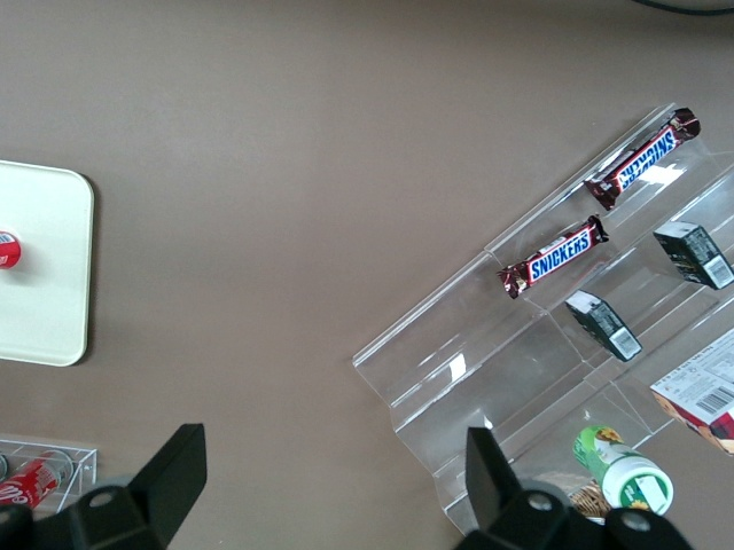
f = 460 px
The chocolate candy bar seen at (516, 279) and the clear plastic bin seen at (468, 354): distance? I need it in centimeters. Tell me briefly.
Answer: That's roughly 13.0 centimeters.
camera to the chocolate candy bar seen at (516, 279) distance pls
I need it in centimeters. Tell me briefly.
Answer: That's 53.0 centimeters.
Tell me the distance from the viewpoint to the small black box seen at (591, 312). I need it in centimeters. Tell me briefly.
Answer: Estimated at 46.5 centimeters.
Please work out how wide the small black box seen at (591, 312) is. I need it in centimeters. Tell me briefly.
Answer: Around 3.6 centimeters across.
